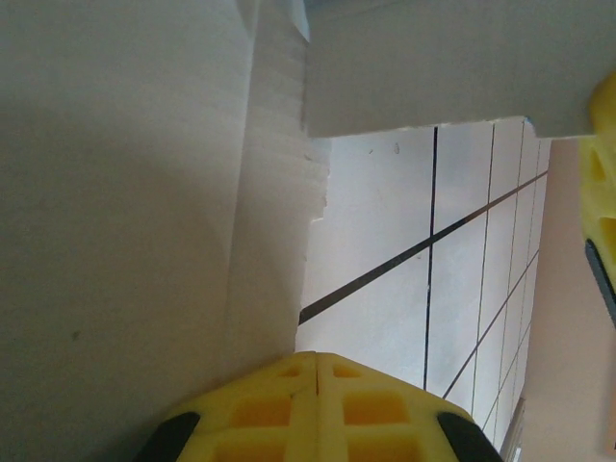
Q1. Give the depth of the spot at pixel (57, 197) relative to the camera.
A: 3.7 in
B: 2.1 in
A1. B

Q2. How far from the camera would you say the spot at pixel (458, 222) is?
A: 3.6 in
B: 1.7 in
C: 7.8 in
D: 0.8 in
A2. C

Q3. How far is the spot at pixel (494, 264) from where the picture was taken?
A: 17.5 in
B: 11.1 in
C: 27.5 in
A3. B

Q4. How far off is the spot at pixel (528, 398) from the spot at pixel (424, 47)?
A: 50.6 in
B: 26.1 in
C: 13.5 in
A4. B

Q5. From the viewpoint of this shot, is the spot at pixel (528, 398) under 40 in away?
A: Yes
B: No
A5. A

Q6. Tell me the distance between the camera and the spot at pixel (408, 34).
A: 1.5 in
B: 0.8 in
C: 5.2 in
D: 2.8 in
A6. D

Q7. How far does the camera sit from the spot at pixel (424, 47)?
A: 2.7 in
B: 1.7 in
A7. A

Q8. Tell me the distance between the camera and the spot at pixel (243, 366).
A: 6.6 in
B: 3.4 in
C: 0.9 in
D: 1.7 in
A8. B

